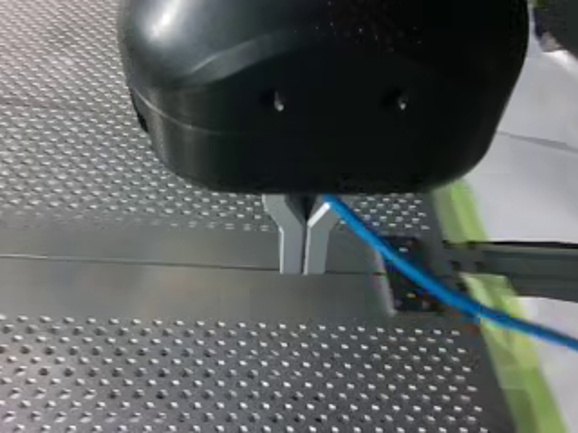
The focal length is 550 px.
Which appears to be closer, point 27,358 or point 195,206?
point 27,358

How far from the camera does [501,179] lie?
2.420 ft

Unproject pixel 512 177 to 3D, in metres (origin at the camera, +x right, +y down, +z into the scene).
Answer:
(0.294, -0.051, 0.744)

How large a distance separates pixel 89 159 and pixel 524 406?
526 mm

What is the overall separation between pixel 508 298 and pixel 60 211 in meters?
0.49

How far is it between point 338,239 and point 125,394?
283 mm

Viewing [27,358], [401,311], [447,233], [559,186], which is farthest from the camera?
[559,186]

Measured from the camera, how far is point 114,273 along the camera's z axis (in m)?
0.54

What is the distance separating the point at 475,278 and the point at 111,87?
20.12 inches

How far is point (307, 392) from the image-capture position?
0.49 m

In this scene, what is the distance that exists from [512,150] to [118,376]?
600mm

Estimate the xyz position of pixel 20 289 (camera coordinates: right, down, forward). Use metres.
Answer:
(-0.252, 0.069, 0.505)

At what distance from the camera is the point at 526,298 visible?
601 mm

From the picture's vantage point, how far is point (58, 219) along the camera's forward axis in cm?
56.6

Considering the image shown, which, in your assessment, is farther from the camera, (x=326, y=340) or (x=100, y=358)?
(x=326, y=340)

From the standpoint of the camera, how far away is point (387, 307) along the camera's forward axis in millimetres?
570

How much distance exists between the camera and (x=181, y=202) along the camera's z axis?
2.009 feet

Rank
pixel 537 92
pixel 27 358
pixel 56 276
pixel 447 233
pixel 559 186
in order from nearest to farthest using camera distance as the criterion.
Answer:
pixel 27 358
pixel 56 276
pixel 447 233
pixel 559 186
pixel 537 92

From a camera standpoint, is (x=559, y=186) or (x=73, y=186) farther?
(x=559, y=186)

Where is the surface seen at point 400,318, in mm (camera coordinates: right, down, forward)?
(113, 104, 563)

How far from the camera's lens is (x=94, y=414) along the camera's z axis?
44.5cm

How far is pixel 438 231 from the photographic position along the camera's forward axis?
0.65 m

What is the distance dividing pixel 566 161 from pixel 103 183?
0.62 metres
